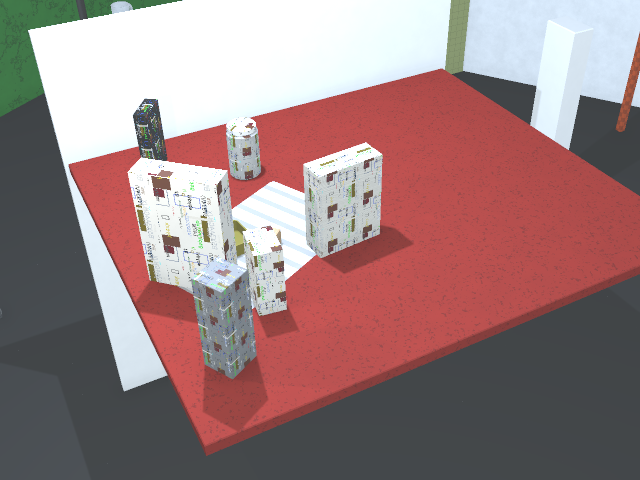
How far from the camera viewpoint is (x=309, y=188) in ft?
5.447

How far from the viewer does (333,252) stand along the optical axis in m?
1.749

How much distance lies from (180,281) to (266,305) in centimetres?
21.6

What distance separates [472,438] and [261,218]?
1117 millimetres

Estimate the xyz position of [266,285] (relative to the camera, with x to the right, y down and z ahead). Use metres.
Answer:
(-0.109, 0.093, 1.543)

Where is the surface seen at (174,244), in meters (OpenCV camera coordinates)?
(-0.307, 0.009, 1.595)

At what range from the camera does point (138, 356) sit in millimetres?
2591

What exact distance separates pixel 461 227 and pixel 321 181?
0.407 meters

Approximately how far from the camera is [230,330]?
138.1cm

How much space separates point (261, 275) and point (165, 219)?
0.233 m

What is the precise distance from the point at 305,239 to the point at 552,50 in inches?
67.40

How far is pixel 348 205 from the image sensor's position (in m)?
1.696

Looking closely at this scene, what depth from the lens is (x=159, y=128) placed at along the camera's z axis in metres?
2.016

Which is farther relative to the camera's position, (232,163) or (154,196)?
(232,163)

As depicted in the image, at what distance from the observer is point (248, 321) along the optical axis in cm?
142.5

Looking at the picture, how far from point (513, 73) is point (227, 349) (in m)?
3.560

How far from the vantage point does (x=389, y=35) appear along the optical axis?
2356 mm

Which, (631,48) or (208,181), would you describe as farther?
(631,48)

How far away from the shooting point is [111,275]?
2356mm

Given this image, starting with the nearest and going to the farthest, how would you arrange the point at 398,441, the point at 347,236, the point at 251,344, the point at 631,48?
1. the point at 251,344
2. the point at 347,236
3. the point at 398,441
4. the point at 631,48

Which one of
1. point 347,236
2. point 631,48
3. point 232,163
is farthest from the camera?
point 631,48

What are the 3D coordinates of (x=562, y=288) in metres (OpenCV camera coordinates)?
(0.525, 0.105, 1.639)
